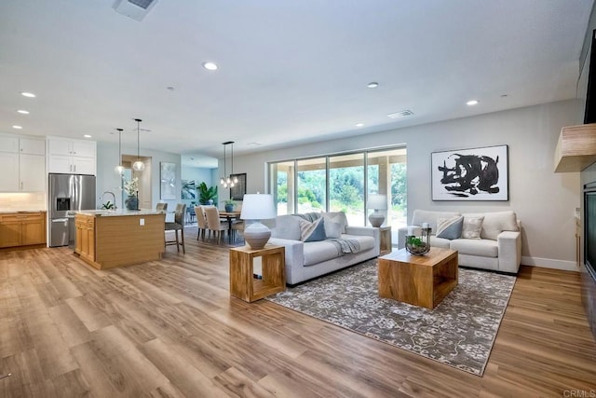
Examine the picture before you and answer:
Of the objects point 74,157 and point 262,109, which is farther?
point 74,157

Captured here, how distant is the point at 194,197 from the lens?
1369 centimetres

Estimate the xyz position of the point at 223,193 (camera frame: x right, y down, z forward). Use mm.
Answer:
(-2607, -194, 9828)

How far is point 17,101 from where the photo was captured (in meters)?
4.07

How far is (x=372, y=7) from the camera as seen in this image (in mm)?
2102

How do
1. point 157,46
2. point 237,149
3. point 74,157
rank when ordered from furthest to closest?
point 237,149 > point 74,157 > point 157,46

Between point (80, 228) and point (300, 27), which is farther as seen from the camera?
point (80, 228)

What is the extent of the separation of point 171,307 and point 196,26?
264cm

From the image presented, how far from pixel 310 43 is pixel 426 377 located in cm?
276

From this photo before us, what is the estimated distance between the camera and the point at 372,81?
3.46m

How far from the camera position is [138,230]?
4867 millimetres

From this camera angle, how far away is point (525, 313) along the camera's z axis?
270cm

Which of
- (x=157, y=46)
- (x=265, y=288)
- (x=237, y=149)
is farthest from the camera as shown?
(x=237, y=149)

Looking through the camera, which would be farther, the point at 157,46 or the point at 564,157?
the point at 157,46

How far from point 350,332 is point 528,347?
130cm

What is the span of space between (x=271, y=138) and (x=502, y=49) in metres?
4.85

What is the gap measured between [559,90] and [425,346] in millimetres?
3963

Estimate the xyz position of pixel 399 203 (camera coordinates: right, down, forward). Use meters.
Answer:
(2.16, 0.10, 6.04)

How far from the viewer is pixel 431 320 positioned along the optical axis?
100 inches

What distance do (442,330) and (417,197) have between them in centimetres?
367

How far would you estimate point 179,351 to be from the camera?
2074 millimetres

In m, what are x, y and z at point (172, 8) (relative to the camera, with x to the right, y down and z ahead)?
(-0.93, -1.42, 2.11)

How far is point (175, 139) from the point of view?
6.80m
